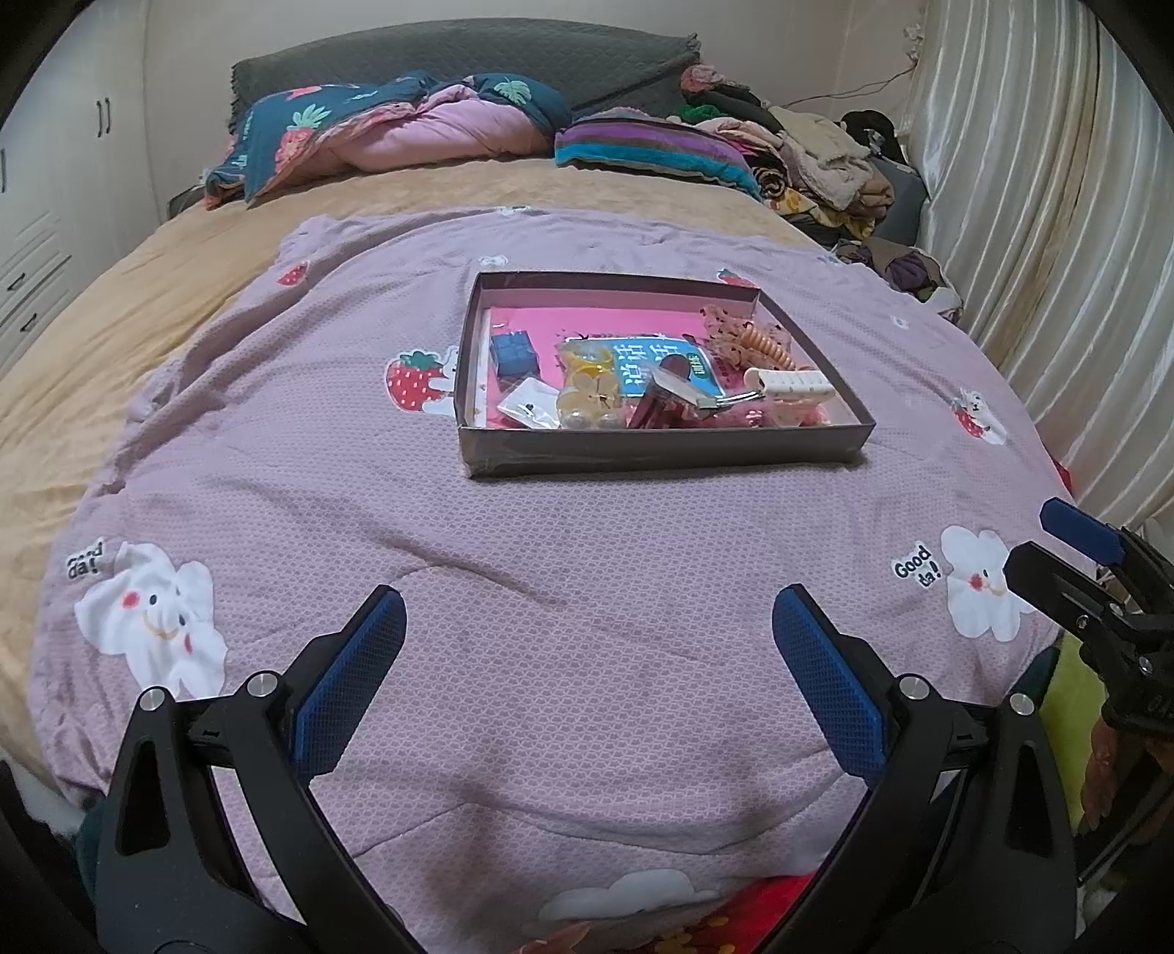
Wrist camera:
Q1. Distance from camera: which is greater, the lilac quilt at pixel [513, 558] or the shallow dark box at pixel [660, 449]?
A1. The shallow dark box

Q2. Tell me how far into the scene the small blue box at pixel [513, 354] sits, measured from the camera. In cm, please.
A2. About 32 cm

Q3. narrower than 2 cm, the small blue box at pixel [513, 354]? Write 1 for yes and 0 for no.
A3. 0

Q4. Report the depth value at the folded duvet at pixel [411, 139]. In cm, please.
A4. About 91 cm

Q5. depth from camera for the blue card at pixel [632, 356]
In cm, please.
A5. About 37 cm

